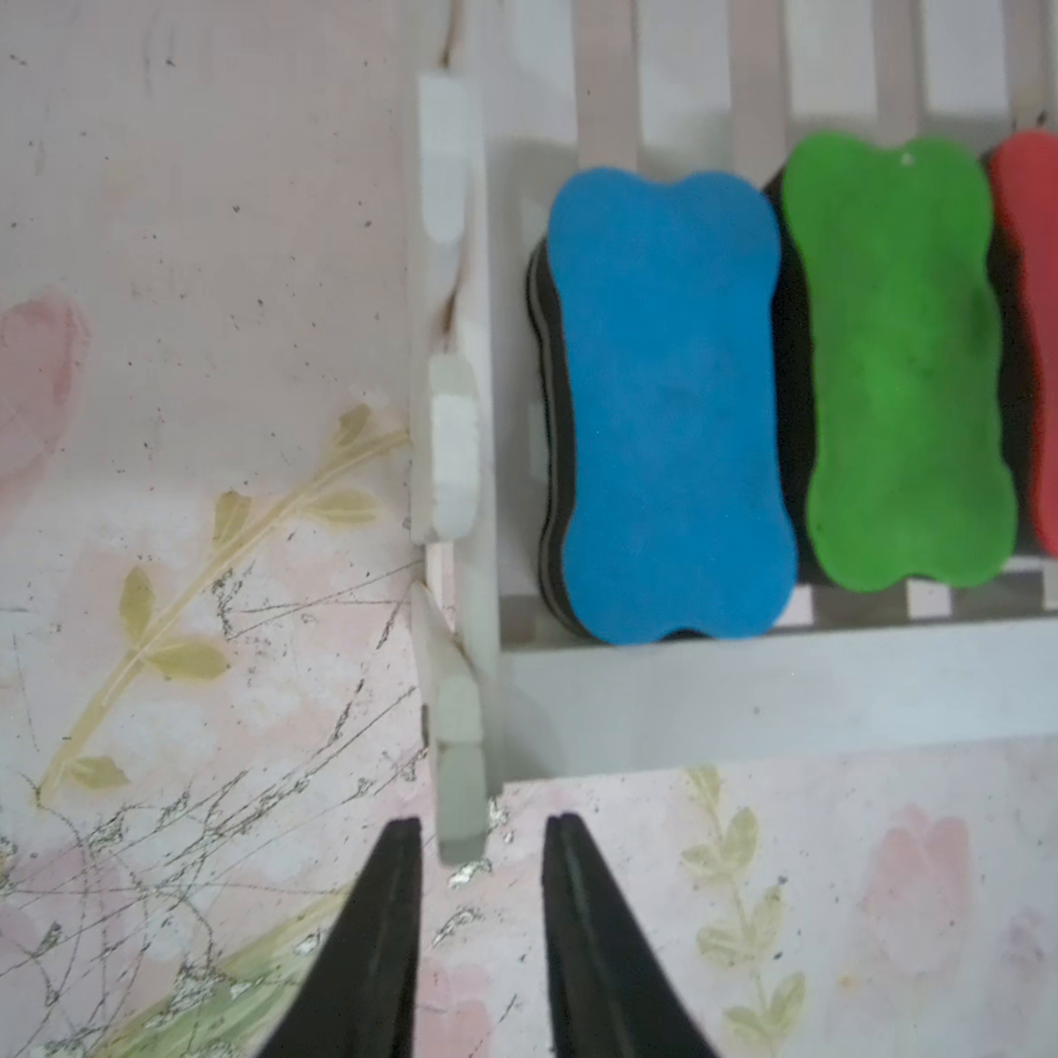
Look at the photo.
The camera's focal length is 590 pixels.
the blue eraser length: 6.8 cm
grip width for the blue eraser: 3.7 cm
